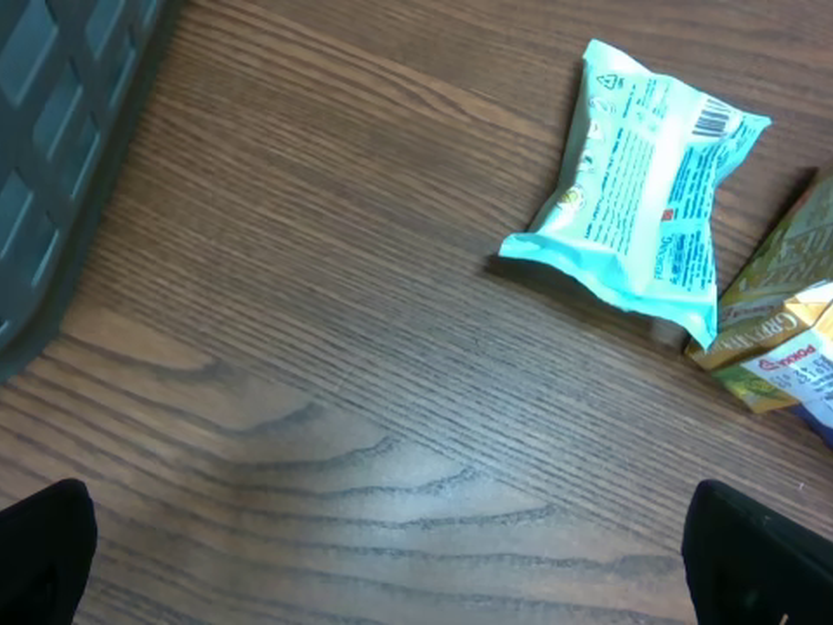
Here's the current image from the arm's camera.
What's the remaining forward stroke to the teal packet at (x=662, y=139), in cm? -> 17.2 cm
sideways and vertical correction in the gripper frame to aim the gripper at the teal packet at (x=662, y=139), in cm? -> right: 11.8 cm, up: 3.5 cm
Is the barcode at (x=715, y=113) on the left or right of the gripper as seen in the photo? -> right
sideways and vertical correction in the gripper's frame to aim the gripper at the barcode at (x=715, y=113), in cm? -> right: 14.4 cm, up: 4.4 cm
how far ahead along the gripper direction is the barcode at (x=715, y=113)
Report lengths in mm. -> 183 mm
